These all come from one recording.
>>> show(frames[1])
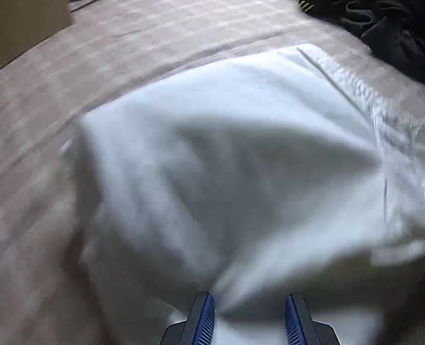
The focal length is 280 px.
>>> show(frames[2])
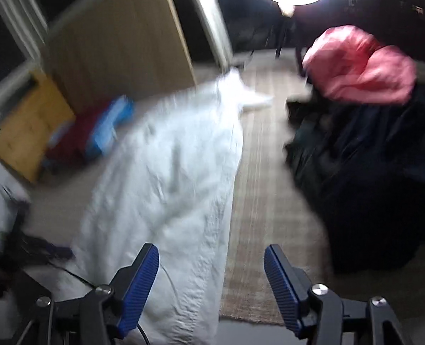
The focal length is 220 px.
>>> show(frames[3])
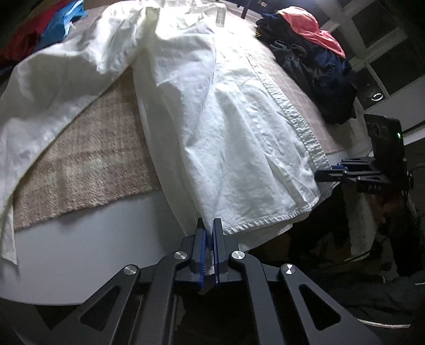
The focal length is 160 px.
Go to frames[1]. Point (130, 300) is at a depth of 0.113m.
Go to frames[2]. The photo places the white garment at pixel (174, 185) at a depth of 0.355m.
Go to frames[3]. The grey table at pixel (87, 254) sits 0.101m from the camera.
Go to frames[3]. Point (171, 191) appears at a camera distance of 0.127m.
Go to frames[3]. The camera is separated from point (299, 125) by 0.206m.
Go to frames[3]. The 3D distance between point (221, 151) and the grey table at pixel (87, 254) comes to 0.154m.
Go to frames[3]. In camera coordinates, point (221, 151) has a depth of 0.144m.
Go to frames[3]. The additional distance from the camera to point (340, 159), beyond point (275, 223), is 0.155m.
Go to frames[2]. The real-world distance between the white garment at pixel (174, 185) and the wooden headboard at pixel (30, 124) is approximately 0.667m.
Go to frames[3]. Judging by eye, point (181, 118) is 0.121m from the camera.
